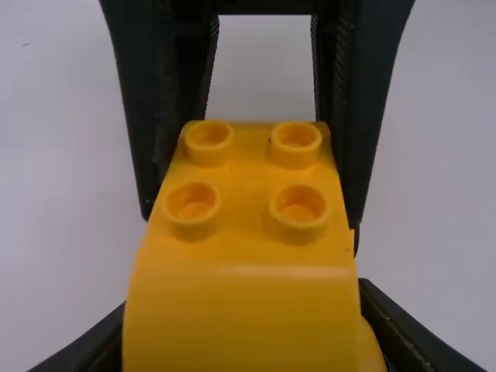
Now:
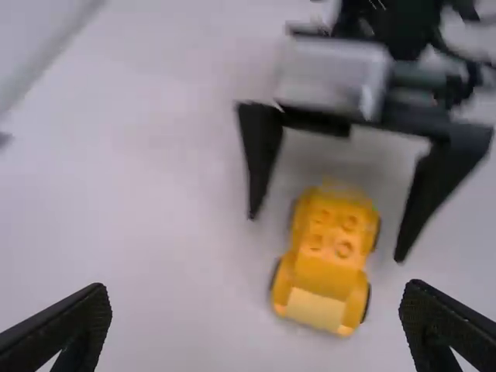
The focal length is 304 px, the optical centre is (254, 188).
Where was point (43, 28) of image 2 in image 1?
out of view
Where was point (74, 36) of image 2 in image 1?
out of view
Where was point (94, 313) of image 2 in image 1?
on the gripper
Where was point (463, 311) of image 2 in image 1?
on the gripper
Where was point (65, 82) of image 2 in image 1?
out of view
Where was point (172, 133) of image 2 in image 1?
out of view
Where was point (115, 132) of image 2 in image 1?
out of view
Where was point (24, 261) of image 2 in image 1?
out of view
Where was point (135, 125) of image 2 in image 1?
out of view
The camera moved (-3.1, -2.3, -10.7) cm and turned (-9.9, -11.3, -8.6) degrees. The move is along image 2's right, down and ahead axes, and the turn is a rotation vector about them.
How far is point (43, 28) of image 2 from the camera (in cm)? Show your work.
Same point in image 1: out of view, so can't triangulate
Depth ≈ 38.6 cm
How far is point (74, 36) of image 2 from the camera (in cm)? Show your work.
Same point in image 1: out of view, so can't triangulate
Depth ≈ 36.4 cm
